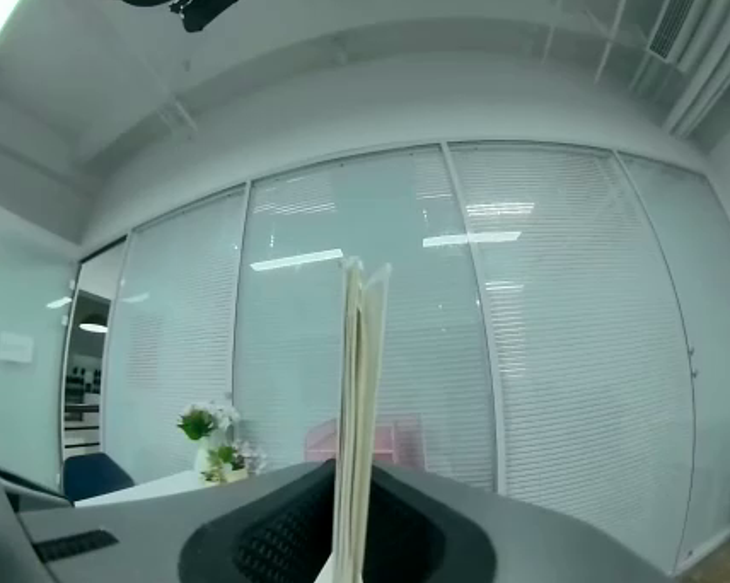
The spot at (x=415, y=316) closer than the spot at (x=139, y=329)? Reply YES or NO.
YES
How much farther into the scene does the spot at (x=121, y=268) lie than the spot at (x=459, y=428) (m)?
by 0.63 metres
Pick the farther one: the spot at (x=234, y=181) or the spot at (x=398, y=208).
It would be the spot at (x=234, y=181).
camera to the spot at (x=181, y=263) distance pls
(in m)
The depth is 1.37 metres.
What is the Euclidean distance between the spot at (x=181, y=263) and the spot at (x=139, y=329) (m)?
About 0.51 metres.
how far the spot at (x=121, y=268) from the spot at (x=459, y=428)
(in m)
Around 2.38 metres.
